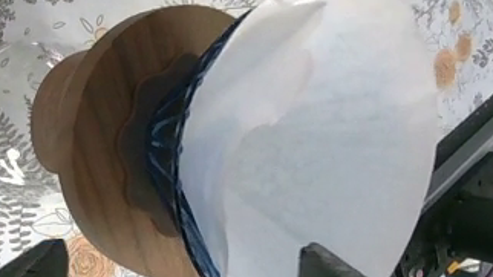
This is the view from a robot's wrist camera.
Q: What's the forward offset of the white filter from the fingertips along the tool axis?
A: 2.4 cm
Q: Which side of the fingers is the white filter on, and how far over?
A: 3.3 cm right
